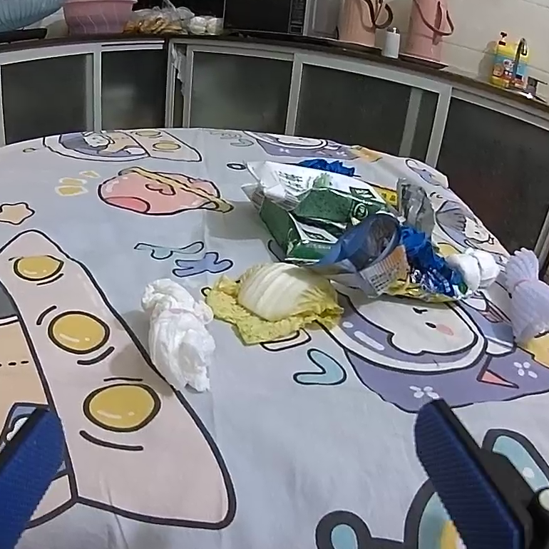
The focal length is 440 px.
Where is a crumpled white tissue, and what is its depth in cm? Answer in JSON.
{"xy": [178, 333], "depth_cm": 26.5}
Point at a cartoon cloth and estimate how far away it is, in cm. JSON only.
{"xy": [311, 444], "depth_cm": 24.0}
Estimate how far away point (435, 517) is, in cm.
19.8
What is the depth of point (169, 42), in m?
1.798
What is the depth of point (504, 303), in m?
0.407
